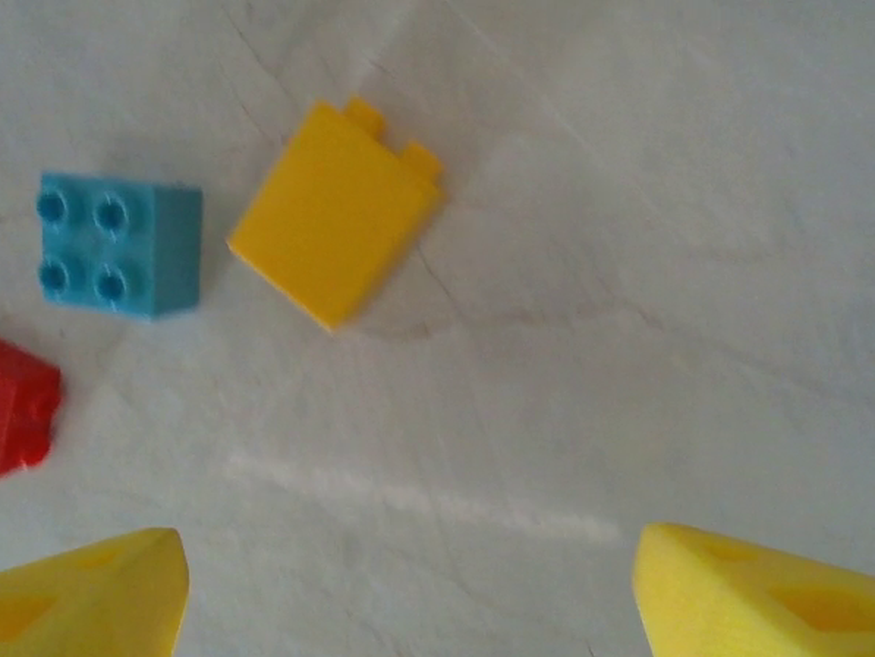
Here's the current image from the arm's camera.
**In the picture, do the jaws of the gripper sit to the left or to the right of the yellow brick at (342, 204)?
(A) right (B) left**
A

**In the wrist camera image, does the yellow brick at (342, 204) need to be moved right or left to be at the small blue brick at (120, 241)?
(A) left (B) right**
A

